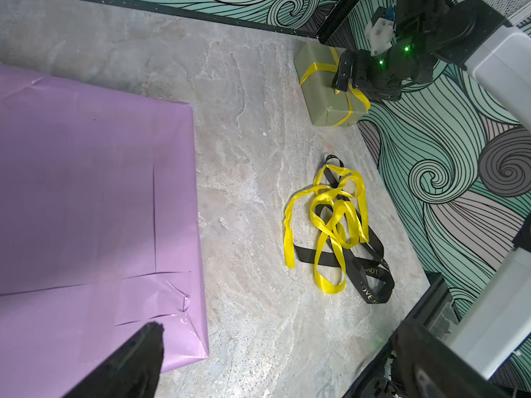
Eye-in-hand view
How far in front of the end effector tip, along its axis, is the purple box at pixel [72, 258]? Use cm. Around 7.3 cm to go.
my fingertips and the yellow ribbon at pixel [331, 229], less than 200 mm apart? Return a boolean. False
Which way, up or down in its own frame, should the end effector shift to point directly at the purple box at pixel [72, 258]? Move the gripper down.
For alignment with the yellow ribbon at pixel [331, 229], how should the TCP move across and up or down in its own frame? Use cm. Shift 10.0 cm right and 18.4 cm down.
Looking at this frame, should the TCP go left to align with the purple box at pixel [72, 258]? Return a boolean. True
